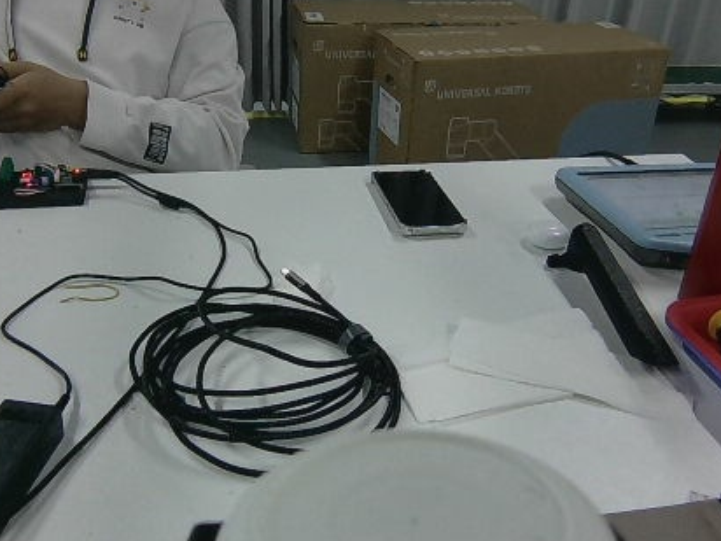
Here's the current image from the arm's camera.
Which one is deeper in the image, point (228, 457) or point (422, 126)? Tell me briefly. -> Depth comparison of point (422, 126) and point (228, 457): the farther is point (422, 126).
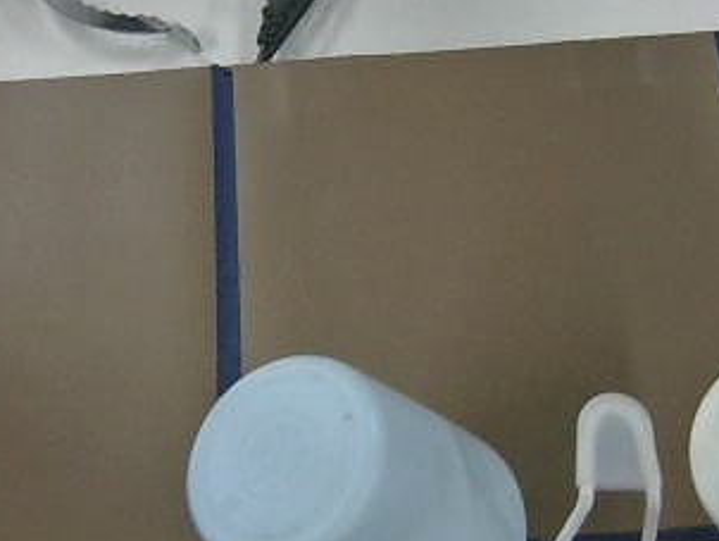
Which one is deeper in the image, point (558, 387) or point (348, 67)? Tell me briefly. -> Depth comparison of point (348, 67) and point (558, 387): the farther is point (348, 67).
